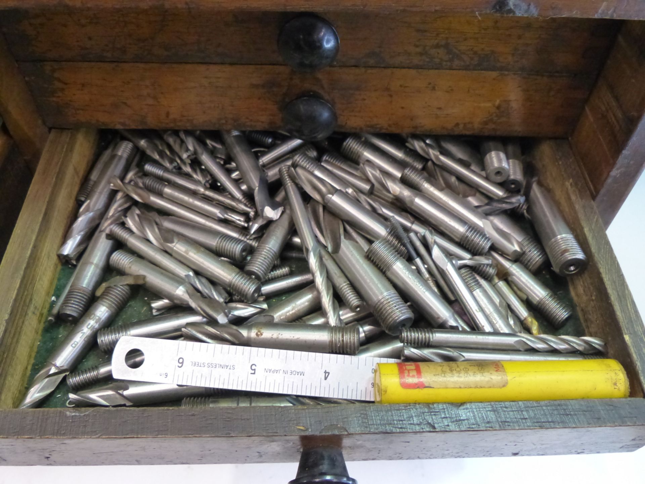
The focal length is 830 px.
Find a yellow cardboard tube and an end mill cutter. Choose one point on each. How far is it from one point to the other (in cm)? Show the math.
Yellow cardboard tube: pixel (498, 380), depth ≈ 27.8 cm
End mill cutter: pixel (76, 345), depth ≈ 31.0 cm
Difference across the image ≈ 15.2 cm
Depth difference = 31.0 − 27.8 = 3.2 cm
Distance = √(difference across the image² + depth difference²) = √(15.2² + 3.2²) = 15.5 cm
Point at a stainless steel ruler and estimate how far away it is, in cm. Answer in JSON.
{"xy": [248, 369], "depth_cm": 28.7}
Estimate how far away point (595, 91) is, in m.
0.334
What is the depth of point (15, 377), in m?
0.298
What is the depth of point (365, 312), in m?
0.318
